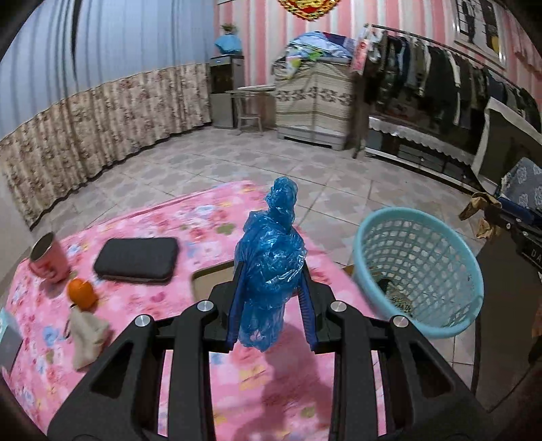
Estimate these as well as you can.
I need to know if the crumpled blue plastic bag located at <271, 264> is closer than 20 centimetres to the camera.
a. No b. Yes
b.
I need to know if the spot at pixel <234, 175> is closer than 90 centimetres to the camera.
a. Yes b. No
b.
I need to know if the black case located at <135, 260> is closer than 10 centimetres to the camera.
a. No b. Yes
a.
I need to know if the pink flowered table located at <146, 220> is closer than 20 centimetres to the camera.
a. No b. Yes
a.
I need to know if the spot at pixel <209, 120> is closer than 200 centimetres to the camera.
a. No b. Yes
a.
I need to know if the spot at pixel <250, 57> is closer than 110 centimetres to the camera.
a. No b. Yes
a.
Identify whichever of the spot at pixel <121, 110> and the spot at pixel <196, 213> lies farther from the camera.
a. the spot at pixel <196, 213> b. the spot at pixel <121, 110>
b.
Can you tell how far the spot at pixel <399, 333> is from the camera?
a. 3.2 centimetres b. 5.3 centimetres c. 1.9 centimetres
b.
